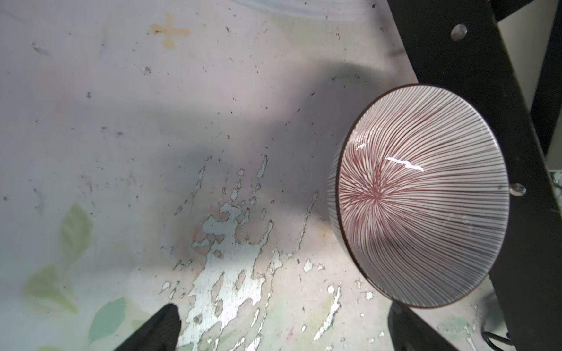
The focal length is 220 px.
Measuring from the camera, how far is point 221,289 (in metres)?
0.14

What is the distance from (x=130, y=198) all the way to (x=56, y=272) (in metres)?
0.06

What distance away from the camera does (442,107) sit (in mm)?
130

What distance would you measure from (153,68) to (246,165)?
86 millimetres

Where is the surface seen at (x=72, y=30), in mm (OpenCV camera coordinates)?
(-130, -85, 140)

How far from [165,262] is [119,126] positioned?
0.286 feet

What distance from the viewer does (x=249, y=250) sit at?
152 millimetres

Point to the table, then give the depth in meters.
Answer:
(114, 109), 0.141 meters

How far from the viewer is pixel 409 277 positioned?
0.420 ft

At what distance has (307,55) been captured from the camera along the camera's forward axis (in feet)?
0.57

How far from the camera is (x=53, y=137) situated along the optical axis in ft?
0.43

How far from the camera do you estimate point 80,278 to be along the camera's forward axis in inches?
5.05

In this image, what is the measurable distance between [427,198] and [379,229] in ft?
0.13

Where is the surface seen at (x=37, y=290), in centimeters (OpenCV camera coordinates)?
(-14.3, 6.3, 12.3)

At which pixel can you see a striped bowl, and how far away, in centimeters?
(421, 193), 15.8 centimeters

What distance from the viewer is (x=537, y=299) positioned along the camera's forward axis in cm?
14.0

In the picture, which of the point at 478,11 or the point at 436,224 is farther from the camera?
the point at 436,224
